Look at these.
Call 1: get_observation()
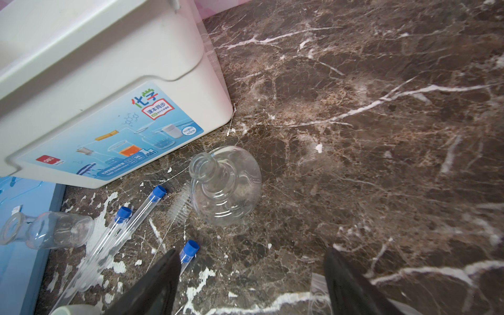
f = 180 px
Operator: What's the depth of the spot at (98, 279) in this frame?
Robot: 240 mm
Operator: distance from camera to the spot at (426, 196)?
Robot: 164 mm
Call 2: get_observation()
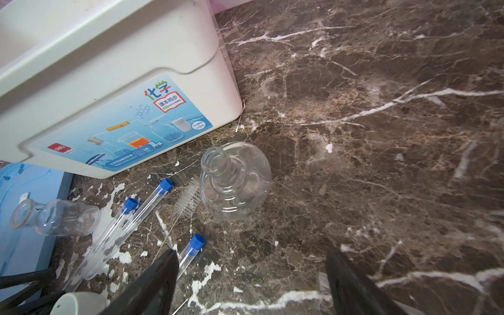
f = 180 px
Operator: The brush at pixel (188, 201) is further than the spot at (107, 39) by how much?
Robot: 108 mm
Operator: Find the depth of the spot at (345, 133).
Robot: 211 mm
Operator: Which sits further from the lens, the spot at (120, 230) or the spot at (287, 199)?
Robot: the spot at (120, 230)
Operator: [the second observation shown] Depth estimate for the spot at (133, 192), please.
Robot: 280 mm
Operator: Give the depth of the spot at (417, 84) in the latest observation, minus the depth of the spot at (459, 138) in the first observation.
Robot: 34 mm
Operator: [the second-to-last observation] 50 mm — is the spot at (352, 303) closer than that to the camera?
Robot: no
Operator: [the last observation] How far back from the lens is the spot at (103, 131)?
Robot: 205 mm
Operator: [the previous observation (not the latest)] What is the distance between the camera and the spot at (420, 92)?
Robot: 199 mm
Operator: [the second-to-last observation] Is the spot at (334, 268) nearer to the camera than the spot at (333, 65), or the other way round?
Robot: the spot at (334, 268)
